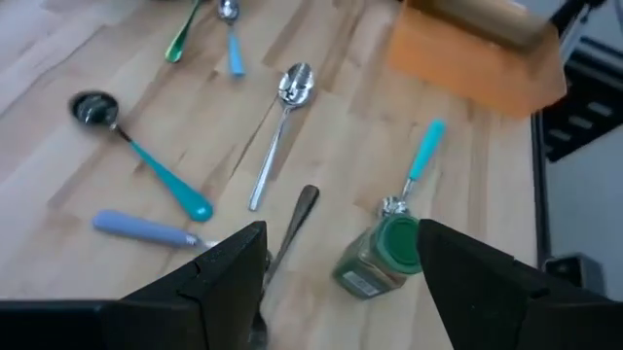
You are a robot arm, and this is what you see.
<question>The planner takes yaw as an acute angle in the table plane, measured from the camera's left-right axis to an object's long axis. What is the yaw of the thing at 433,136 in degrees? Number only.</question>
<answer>60</answer>
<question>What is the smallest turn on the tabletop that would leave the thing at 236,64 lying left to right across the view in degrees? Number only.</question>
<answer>79</answer>
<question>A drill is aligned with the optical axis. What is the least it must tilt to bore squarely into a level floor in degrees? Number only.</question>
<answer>31</answer>
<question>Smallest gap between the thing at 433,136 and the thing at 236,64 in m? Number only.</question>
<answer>0.23</answer>
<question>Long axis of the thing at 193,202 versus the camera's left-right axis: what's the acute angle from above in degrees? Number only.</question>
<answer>41</answer>
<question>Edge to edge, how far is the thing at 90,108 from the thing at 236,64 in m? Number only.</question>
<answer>0.12</answer>
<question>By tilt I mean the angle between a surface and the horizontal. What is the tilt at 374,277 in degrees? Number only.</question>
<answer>87</answer>
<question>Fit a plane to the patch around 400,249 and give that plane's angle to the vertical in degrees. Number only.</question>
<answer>86</answer>
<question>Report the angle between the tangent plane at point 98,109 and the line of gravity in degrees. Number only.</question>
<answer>81</answer>
